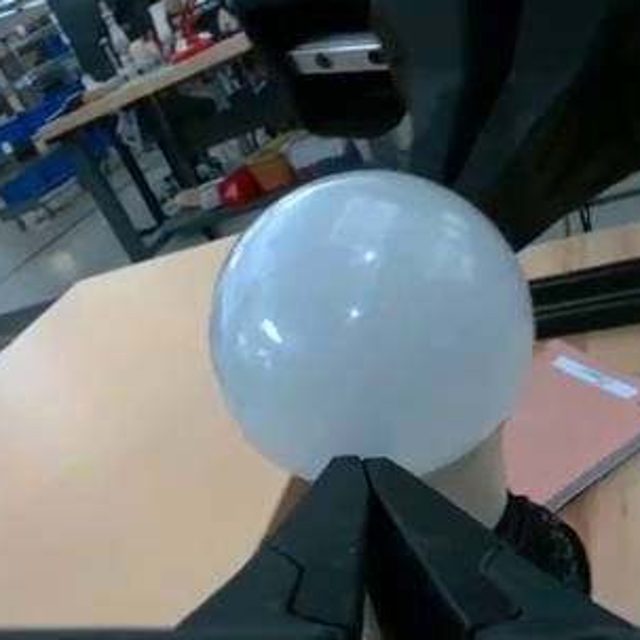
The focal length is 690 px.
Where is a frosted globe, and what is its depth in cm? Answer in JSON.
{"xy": [372, 322], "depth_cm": 11.8}
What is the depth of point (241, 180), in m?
2.773
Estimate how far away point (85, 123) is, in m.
2.541
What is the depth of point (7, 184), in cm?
509.1
